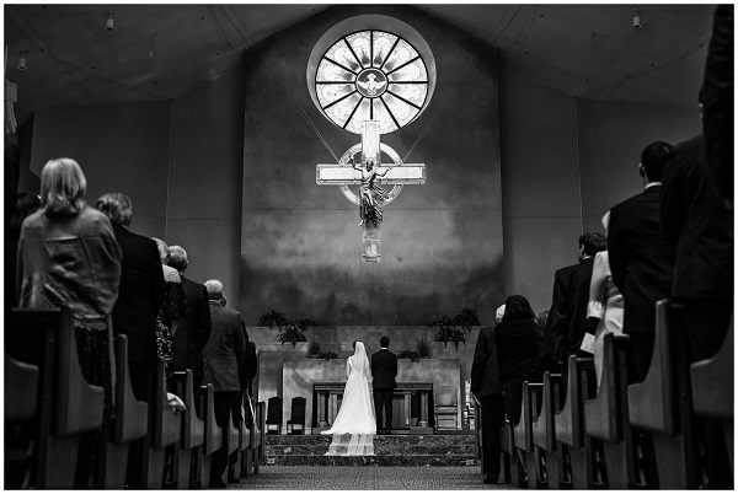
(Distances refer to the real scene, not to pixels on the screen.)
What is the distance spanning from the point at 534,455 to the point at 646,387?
2.59m

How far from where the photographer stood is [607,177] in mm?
16359

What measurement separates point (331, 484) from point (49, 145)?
10665mm

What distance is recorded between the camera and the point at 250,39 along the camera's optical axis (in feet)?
55.5

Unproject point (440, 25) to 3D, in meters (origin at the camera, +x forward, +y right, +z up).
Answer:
(17.27, 1.33, 4.09)

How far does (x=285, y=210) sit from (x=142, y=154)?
2.72 metres

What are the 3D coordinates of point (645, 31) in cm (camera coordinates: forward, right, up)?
(1357, 400, 313)

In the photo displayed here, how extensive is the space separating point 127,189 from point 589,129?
8213mm

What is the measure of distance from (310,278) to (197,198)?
2545mm

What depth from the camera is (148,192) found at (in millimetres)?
16578

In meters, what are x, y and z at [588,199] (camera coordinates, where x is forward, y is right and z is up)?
(16.61, 3.89, 0.84)

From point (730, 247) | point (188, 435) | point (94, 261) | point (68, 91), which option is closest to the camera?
point (730, 247)

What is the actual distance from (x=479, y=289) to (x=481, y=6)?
4833 millimetres

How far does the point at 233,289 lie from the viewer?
16.8 metres

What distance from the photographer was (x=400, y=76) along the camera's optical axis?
1755 cm

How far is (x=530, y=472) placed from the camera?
585cm

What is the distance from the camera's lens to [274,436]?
1203cm

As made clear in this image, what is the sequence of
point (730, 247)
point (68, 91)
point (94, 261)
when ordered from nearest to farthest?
point (730, 247) < point (94, 261) < point (68, 91)

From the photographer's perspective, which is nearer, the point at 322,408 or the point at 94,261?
the point at 94,261

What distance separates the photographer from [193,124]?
17.1 metres

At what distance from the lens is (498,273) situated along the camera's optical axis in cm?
1647

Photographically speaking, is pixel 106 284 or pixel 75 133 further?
pixel 75 133
